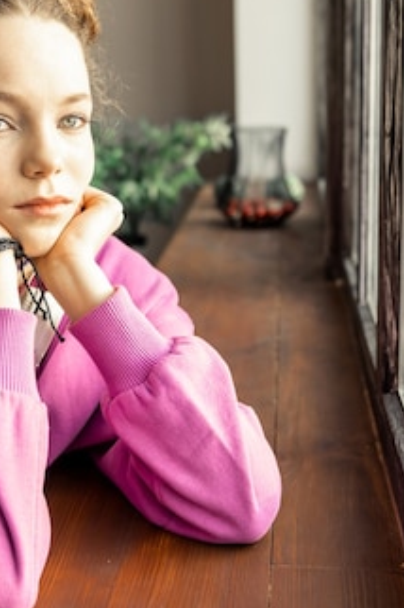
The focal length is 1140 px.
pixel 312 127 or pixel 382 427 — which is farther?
pixel 312 127

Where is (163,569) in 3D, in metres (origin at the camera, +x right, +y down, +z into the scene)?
(-0.04, 0.24, 1.05)

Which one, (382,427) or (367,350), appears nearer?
(382,427)

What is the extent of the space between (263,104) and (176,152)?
59 cm

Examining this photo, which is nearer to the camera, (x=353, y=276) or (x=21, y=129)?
(x=21, y=129)

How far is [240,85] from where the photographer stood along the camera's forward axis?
3.55 meters

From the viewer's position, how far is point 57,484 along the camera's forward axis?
4.15 ft

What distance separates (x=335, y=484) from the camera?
4.16 ft

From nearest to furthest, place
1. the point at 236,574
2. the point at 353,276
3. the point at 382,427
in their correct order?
the point at 236,574 < the point at 382,427 < the point at 353,276

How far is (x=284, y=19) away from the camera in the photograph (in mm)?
3483

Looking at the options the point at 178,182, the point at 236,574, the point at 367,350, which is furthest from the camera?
the point at 178,182

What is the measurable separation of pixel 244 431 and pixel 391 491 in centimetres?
19

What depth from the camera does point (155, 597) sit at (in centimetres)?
99

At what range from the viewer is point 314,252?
8.68 feet

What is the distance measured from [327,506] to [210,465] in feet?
0.56

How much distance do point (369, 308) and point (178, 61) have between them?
2.39 meters

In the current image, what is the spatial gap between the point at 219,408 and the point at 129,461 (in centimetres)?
12

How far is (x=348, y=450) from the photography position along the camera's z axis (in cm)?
138

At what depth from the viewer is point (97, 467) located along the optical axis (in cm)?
131

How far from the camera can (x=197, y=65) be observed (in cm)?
407

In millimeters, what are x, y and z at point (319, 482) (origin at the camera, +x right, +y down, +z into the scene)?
(130, 196, 1275)

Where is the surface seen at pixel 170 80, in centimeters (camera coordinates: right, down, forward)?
(-11, -80, 407)

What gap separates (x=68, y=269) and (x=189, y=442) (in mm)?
220
